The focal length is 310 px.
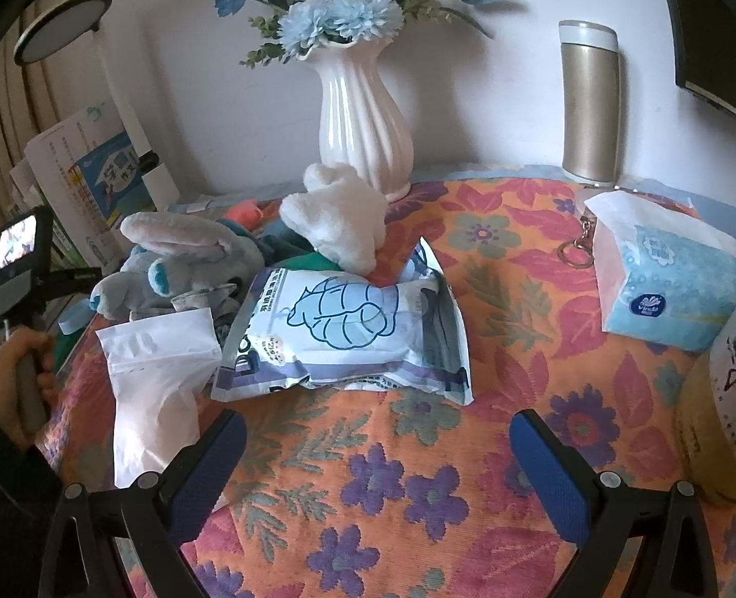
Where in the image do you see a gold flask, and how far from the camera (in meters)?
(592, 104), 0.224 meters

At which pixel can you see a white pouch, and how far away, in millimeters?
[159, 384], 132 millimeters

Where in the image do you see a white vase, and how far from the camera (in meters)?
[362, 129], 0.253 meters

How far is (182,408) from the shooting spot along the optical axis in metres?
0.129

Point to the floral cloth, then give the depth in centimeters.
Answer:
(424, 470), 12.2 centimeters

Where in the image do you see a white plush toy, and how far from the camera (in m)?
(342, 221), 0.197 m

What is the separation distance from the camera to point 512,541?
0.089 metres

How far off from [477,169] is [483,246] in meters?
0.159

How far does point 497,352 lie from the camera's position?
0.159m

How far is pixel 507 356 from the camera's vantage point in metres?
0.156

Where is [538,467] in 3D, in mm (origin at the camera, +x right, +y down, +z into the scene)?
(53, 51, 76)

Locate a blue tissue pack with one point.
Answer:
(668, 277)

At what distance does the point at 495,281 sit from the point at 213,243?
182 mm

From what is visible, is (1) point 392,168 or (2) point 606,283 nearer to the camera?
(2) point 606,283

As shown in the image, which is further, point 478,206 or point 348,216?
point 478,206

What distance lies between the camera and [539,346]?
0.155 metres

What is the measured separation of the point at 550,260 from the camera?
20.2 cm

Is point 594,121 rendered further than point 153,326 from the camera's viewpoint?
Yes

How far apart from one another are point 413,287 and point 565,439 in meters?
0.103

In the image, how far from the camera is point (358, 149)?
0.262 meters

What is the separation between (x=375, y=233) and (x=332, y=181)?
1.95 inches

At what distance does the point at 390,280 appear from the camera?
22.0 centimetres

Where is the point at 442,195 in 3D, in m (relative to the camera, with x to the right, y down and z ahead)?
(0.073, -0.103, 0.296)
